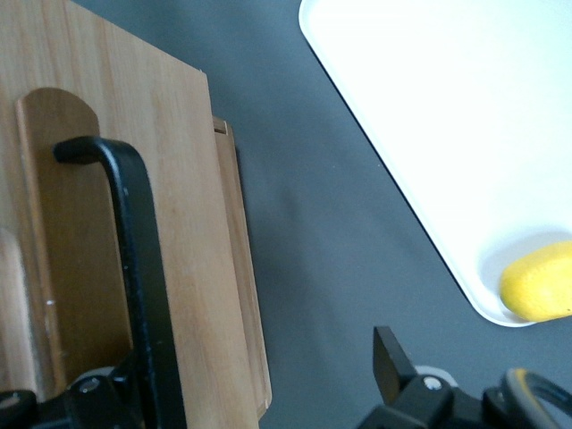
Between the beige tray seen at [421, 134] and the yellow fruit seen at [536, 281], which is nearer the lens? The yellow fruit.
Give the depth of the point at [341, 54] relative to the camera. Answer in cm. 35.3 centimetres.
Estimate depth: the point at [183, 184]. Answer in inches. 8.1 inches.
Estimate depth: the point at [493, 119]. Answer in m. 0.306 metres.
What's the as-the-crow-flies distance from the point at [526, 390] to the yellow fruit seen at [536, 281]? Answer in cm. 22.0 centimetres.
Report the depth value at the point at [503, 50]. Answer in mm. 299 millimetres.
